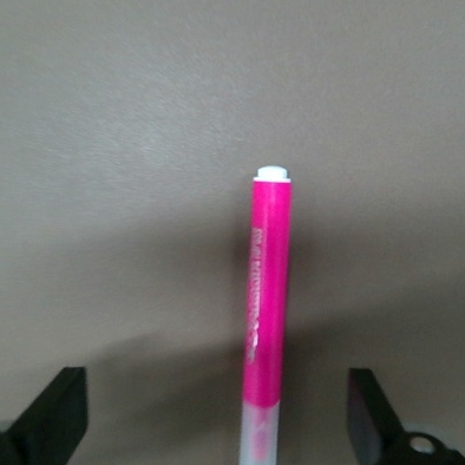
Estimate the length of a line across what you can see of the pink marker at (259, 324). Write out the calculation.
True span ~ 1.5 cm
Edge pixels: (246, 324), (283, 326)
Apparent span = sqrt((283 - 246)**2 + (326 - 324)**2) = 37 px
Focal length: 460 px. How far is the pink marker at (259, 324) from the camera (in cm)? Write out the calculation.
Distance = focal length * true span / apparent span = 460 * 1.5 / 37 = 18.6 cm
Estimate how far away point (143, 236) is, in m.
0.187
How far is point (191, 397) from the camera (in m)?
0.192
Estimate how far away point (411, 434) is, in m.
0.110
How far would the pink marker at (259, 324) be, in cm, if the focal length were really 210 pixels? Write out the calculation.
Distance = focal length * true span / apparent span = 210 * 1.5 / 37 = 8.5 cm
